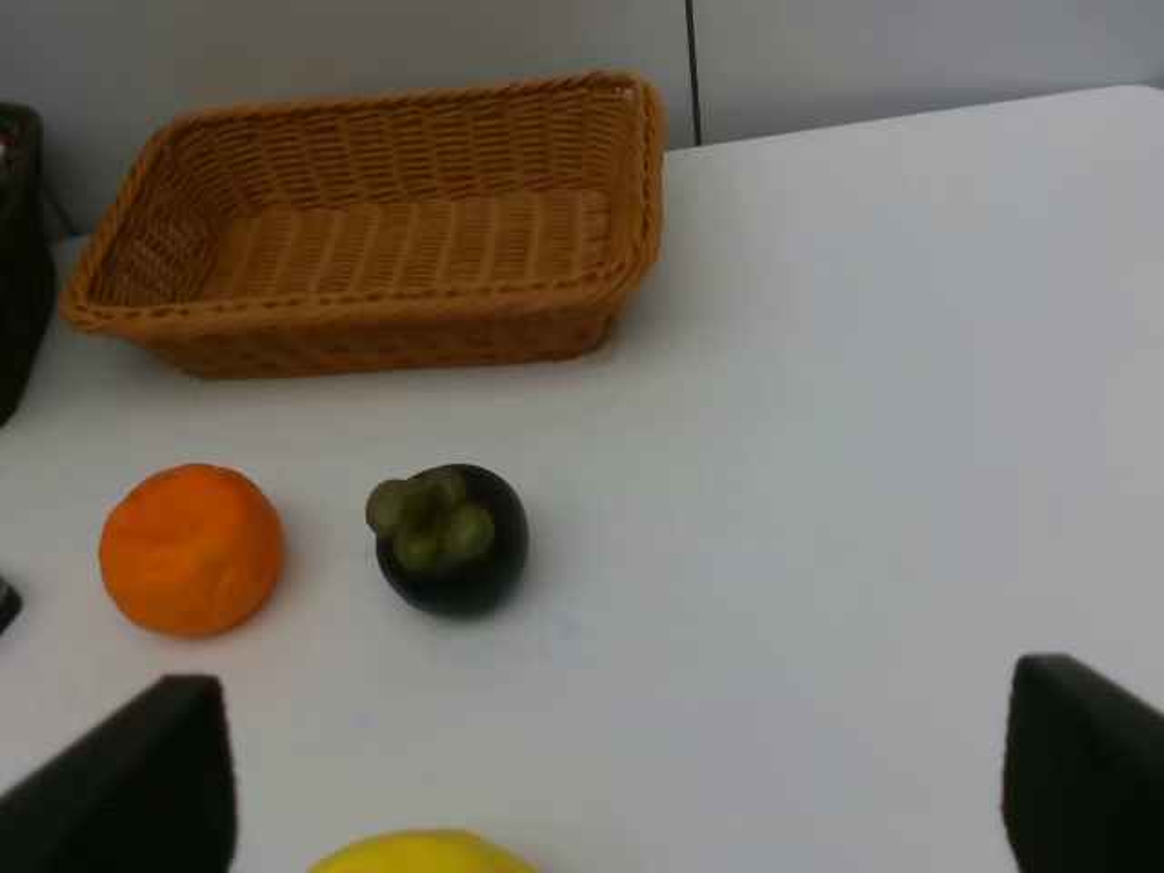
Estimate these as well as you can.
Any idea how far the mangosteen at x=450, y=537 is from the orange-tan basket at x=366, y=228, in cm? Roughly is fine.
about 31cm
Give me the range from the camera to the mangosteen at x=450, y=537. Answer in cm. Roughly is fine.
about 42cm
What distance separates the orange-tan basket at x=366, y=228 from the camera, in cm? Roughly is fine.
about 67cm
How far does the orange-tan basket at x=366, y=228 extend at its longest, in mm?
about 292mm
